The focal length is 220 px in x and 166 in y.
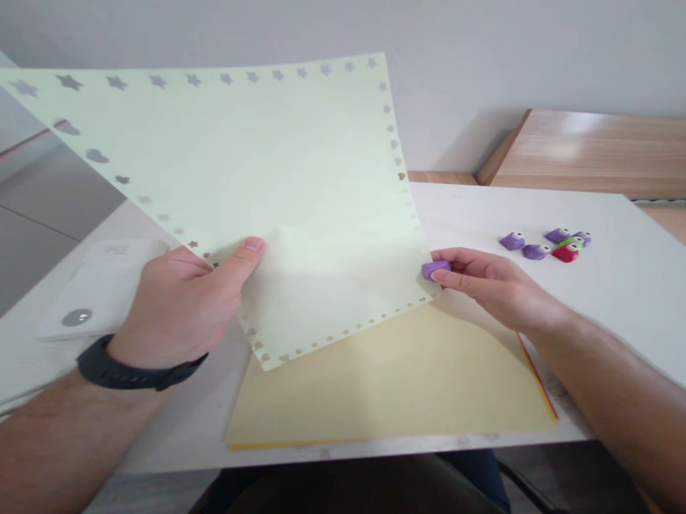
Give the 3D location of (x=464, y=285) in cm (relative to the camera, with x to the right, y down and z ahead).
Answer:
(11.4, 3.5, 19.4)

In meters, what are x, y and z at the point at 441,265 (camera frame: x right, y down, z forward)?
(0.110, 0.013, 0.234)

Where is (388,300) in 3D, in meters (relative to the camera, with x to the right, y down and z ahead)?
(0.051, 0.064, 0.243)

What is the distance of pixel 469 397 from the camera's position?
213mm

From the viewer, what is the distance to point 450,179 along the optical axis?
36.97 inches

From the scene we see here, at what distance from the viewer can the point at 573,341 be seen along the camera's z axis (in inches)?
6.49

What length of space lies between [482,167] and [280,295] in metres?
1.097

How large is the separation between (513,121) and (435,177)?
36.7cm

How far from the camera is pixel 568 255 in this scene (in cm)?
30.4

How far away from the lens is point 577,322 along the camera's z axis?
0.165 meters

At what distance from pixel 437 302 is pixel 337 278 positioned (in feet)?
0.476

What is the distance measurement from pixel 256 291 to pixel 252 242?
0.199ft

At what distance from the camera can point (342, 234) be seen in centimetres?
21.9

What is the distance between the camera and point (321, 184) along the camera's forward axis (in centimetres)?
20.3

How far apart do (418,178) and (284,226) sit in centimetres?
90.0

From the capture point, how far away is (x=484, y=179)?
0.871 metres

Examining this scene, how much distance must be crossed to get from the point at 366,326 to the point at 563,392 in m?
0.229

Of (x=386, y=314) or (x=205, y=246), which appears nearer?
(x=205, y=246)

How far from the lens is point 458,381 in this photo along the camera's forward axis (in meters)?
0.226
